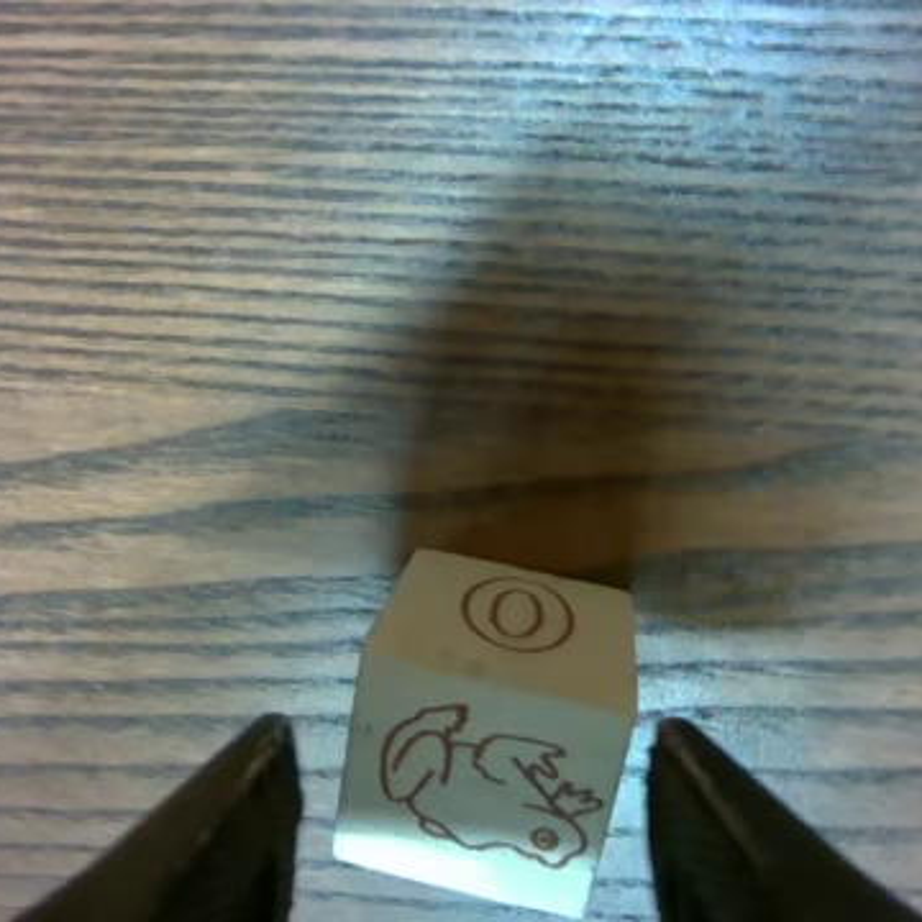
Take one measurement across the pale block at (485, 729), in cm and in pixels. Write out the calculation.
Actual span ≈ 2.9 cm
Opposite edges: (357, 701), (623, 760)
Apparent span = √((623 - 357)² + (760 - 701)²) = 272 px
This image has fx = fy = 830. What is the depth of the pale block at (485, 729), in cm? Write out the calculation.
Distance from the camera = focal length × actual span / apparent span = 830 × 2.9 / 272 = 8.8 cm
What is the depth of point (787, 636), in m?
0.113
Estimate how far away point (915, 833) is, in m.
0.118
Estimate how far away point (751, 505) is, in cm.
11.0
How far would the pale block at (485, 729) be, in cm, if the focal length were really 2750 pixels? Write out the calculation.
Distance from the camera = focal length × actual span / apparent span = 2750 × 2.9 / 272 = 29.3 cm
